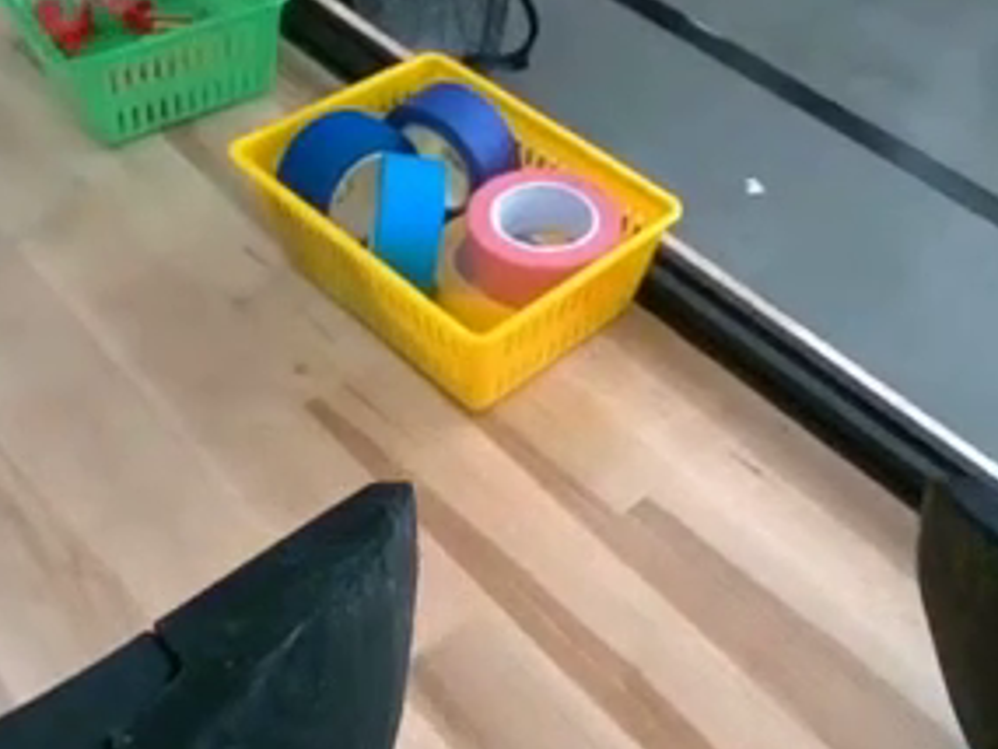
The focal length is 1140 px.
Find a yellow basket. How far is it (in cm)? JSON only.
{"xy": [474, 362], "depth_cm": 40.4}
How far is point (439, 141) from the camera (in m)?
0.47
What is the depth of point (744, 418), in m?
0.45
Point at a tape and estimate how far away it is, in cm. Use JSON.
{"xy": [544, 225], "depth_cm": 45.5}
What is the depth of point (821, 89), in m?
2.20
